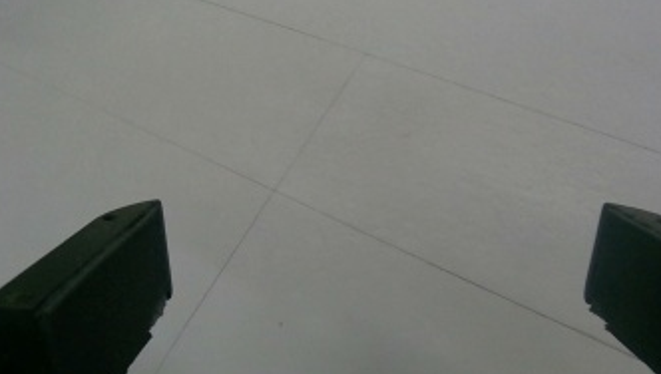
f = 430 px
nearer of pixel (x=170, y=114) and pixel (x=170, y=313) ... Pixel (x=170, y=313).
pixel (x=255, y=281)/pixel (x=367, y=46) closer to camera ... Pixel (x=255, y=281).
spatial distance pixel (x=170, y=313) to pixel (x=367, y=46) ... 0.17 m.
